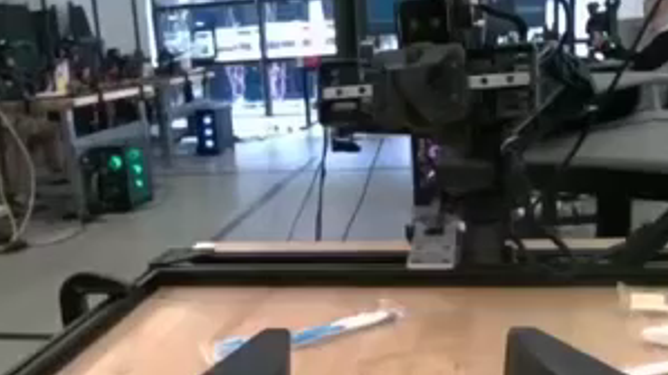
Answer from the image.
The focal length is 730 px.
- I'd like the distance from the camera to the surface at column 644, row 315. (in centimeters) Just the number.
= 64.2
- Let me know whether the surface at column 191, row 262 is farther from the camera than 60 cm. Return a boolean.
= True
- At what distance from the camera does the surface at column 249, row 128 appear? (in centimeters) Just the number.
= 602.4
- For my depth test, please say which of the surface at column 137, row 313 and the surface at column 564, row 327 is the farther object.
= surface at column 137, row 313
